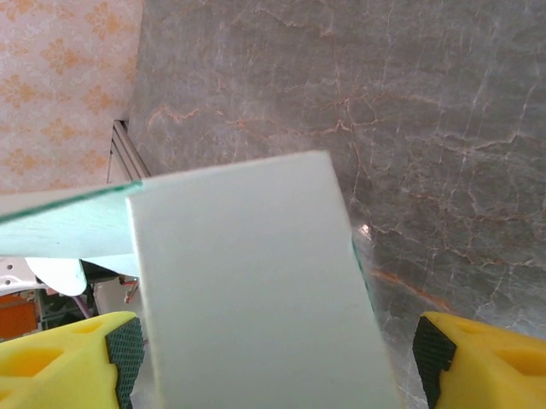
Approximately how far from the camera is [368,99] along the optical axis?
213mm

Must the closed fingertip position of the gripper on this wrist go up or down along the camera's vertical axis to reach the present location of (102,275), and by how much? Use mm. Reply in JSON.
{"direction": "down", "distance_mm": 58}

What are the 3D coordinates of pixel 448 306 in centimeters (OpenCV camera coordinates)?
(9.5, 5.8, 18.3)

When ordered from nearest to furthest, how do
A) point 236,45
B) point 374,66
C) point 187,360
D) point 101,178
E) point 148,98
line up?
point 187,360 < point 374,66 < point 236,45 < point 148,98 < point 101,178

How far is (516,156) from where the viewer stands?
15.3 centimetres

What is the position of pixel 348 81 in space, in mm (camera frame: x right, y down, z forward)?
(48, -81, 223)

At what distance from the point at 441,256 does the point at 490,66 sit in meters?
0.100

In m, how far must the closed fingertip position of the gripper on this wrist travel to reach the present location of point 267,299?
0.028

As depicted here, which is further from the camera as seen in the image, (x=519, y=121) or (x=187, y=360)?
(x=519, y=121)

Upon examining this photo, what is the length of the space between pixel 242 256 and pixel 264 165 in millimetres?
20

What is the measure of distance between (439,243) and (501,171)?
0.159 ft

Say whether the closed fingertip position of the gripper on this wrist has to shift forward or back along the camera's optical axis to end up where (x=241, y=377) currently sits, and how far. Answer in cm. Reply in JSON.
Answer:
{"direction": "back", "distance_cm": 2.7}

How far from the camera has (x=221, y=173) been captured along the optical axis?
0.073 metres

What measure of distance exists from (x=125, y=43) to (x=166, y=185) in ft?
2.085

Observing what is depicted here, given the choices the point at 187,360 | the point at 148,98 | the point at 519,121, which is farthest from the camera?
the point at 148,98

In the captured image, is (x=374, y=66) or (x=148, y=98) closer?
(x=374, y=66)

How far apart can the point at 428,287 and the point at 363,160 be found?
0.285 feet

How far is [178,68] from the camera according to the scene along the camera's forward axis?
1.394ft

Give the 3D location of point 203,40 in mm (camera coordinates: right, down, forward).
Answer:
(-81, -180, 370)

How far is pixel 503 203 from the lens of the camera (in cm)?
15.9

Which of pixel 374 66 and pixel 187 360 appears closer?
pixel 187 360

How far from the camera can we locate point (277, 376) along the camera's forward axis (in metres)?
0.067

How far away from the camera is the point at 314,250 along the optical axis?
7.3cm

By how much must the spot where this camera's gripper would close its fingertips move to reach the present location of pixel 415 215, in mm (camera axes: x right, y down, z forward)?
(81, -27, 101)

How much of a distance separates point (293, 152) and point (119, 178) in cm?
51.5

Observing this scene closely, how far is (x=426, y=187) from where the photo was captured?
18.8 cm

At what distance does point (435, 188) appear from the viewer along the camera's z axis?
0.184m
